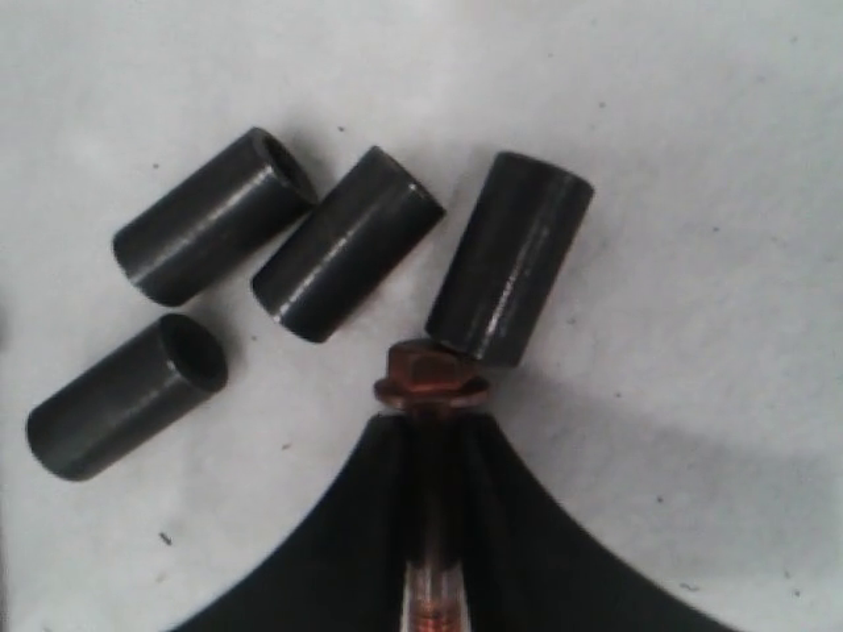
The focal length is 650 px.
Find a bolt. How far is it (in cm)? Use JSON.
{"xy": [434, 379], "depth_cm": 10.6}
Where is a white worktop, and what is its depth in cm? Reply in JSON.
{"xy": [711, 198], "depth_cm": 11.5}
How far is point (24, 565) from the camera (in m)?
0.14
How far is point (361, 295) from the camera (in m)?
0.11
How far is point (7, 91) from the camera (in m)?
0.13
